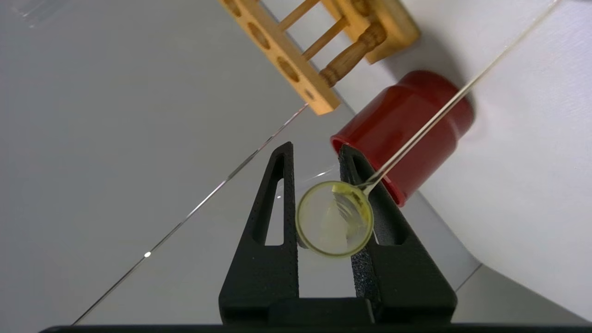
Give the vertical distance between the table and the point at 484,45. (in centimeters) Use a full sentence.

The point at 484,45 is 0.0 cm above the table.

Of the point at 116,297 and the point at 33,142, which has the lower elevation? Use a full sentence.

The one that's lower is the point at 33,142.

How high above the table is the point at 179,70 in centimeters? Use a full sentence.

Measured up from the table, the point at 179,70 is at 14.4 cm.

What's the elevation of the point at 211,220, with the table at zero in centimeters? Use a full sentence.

The point at 211,220 is 25.5 cm above the table.

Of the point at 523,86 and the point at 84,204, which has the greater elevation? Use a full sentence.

The one that's higher is the point at 84,204.

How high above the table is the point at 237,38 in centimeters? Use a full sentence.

The point at 237,38 is 5.8 cm above the table.

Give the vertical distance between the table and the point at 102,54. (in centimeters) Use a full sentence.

Measured up from the table, the point at 102,54 is at 19.8 cm.

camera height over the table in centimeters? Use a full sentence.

The camera is 14.5 cm above the table.

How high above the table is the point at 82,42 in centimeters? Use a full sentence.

Measured up from the table, the point at 82,42 is at 20.5 cm.

